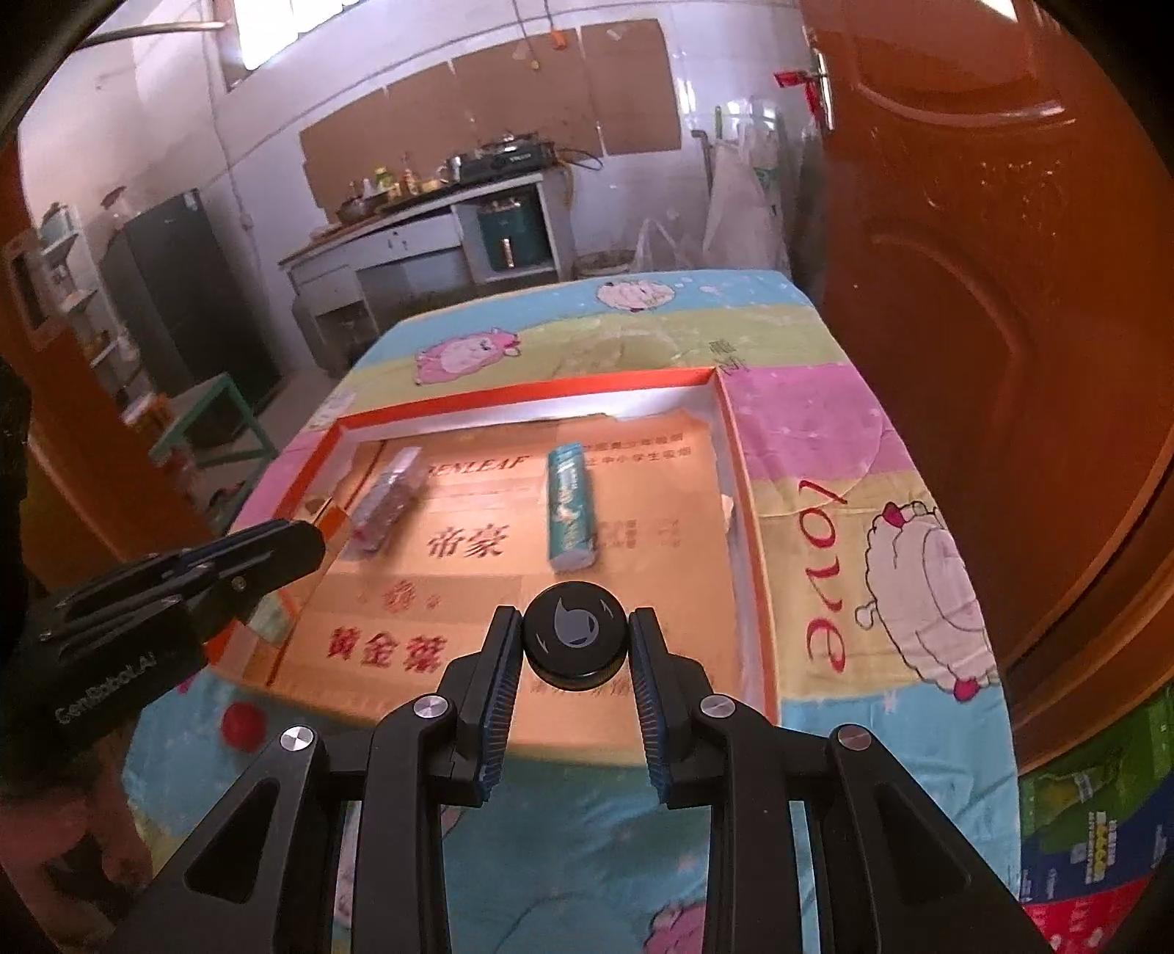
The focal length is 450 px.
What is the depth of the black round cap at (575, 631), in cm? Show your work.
True span ≈ 3.0 cm
Edge pixels: (575, 581), (575, 690)
Apparent span = 690 - 581 = 109 px
Depth = focal length * true span / apparent span = 450 * 3.0 / 109 = 12.4 cm
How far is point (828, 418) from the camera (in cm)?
27.4
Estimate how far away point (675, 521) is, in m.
0.229
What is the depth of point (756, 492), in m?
0.240
